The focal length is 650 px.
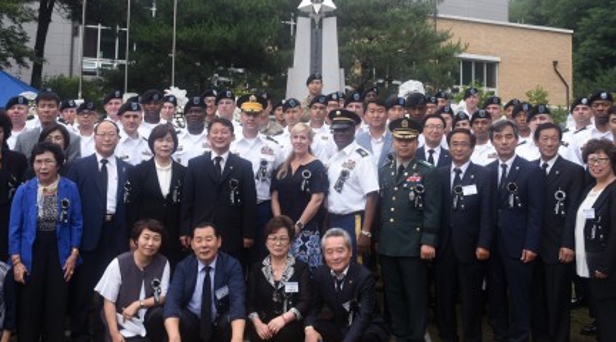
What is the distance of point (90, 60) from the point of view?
1216 inches

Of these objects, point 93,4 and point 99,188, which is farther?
point 93,4

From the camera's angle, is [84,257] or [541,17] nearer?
[84,257]

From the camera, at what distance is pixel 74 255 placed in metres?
5.03

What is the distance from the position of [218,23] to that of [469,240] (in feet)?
49.1

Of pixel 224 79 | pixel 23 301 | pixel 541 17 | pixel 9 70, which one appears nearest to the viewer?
pixel 23 301

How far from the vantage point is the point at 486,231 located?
515 centimetres

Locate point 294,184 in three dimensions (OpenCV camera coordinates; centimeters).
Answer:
(-12, 11, 555)

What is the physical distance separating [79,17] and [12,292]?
19.4 meters

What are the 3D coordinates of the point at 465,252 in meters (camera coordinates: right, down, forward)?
(1.23, 0.64, 5.20)

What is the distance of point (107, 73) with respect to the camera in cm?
1966

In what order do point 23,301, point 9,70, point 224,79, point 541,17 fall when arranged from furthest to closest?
point 541,17 > point 9,70 > point 224,79 > point 23,301

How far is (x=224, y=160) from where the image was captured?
17.8 ft

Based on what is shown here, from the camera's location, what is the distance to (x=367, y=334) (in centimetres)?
461

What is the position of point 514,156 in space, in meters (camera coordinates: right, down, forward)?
(1.65, -0.12, 5.34)

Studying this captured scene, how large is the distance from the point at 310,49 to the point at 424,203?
7.28 meters

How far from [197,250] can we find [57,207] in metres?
1.18

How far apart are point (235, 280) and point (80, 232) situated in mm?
1334

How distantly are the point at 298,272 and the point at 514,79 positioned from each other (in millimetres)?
34031

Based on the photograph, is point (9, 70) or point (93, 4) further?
point (9, 70)

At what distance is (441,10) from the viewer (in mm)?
45321

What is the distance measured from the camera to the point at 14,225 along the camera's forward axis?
489cm

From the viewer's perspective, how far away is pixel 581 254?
16.0 ft
